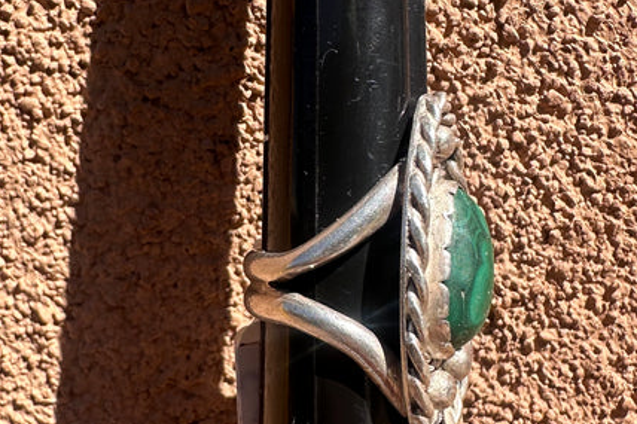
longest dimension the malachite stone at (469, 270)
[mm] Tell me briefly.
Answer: Roughly 18 mm at its longest.
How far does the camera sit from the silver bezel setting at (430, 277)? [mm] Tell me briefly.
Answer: 160 mm.
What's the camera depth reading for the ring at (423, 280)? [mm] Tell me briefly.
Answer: Looks like 158 mm.
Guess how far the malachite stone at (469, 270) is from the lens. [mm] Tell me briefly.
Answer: Around 163 mm.
